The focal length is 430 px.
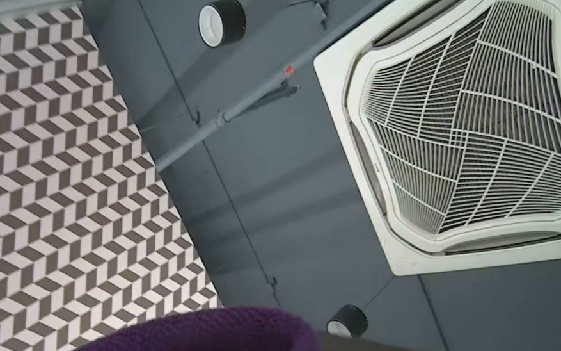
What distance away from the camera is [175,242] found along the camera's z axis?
0.744 metres

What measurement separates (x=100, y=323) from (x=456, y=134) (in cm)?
108.0

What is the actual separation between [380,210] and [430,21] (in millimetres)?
540

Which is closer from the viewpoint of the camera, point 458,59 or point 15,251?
point 15,251

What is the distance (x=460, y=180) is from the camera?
1377mm

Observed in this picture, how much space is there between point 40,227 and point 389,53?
41.94 inches

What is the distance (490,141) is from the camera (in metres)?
1.303

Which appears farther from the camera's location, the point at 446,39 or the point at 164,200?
the point at 446,39

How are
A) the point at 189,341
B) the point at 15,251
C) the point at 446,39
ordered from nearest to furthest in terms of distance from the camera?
the point at 189,341 → the point at 15,251 → the point at 446,39

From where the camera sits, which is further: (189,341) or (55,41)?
(55,41)

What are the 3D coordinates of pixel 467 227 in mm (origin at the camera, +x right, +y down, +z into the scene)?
(543, 162, 1410)

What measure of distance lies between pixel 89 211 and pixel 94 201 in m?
0.018

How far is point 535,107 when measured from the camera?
4.023 feet

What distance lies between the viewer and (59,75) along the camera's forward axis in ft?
2.122

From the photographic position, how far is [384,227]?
1.544 meters

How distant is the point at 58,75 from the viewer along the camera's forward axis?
645 millimetres

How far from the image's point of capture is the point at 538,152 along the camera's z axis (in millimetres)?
1258

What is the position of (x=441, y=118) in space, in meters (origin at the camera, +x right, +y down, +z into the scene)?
(0.428, -0.131, 1.338)

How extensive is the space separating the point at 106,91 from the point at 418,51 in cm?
90.1

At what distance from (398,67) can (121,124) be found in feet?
2.905

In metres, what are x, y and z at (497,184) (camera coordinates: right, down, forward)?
(0.580, 0.038, 1.329)

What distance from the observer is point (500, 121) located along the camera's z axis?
1274 millimetres

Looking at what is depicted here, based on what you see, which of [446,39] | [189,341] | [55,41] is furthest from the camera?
[446,39]
